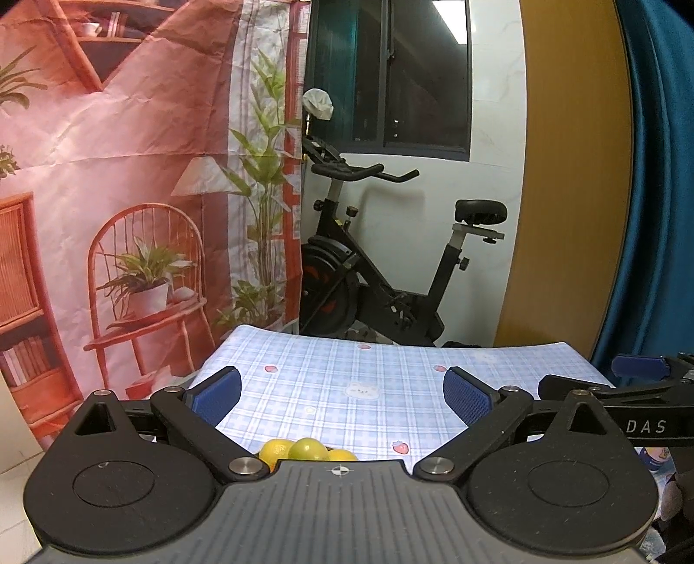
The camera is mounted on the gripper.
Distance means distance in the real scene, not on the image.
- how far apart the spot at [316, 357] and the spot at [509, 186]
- 112.9 cm.
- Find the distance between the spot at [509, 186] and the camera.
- 122.0 cm.
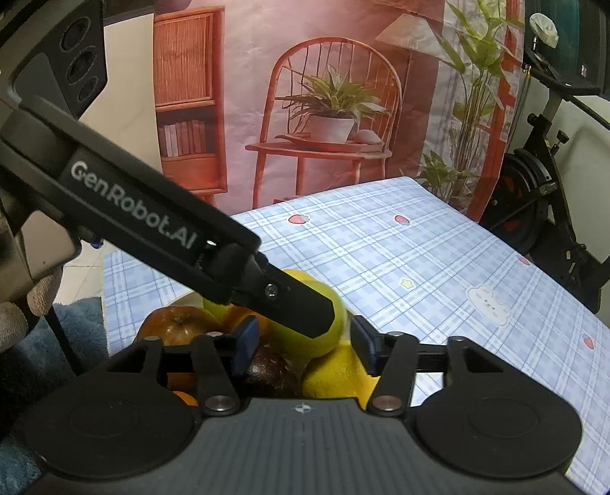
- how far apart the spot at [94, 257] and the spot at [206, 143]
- 77.6 cm.
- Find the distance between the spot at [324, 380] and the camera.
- 14.7 cm.
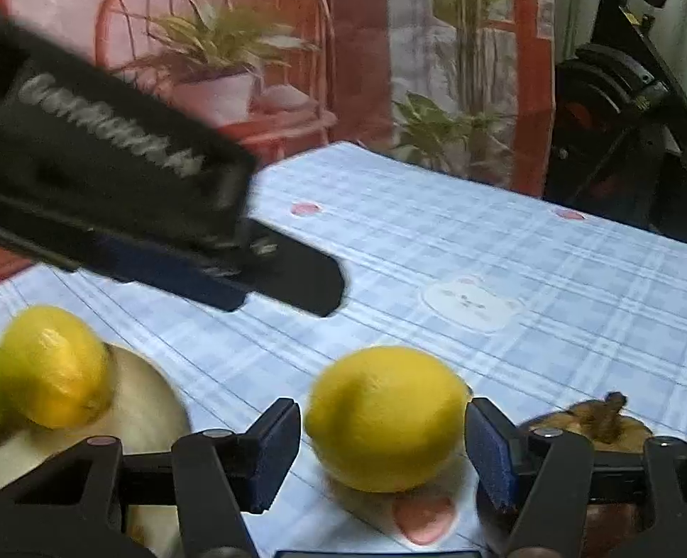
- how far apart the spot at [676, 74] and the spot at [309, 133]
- 94.6 cm.
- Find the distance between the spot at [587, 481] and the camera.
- 7.4 cm.
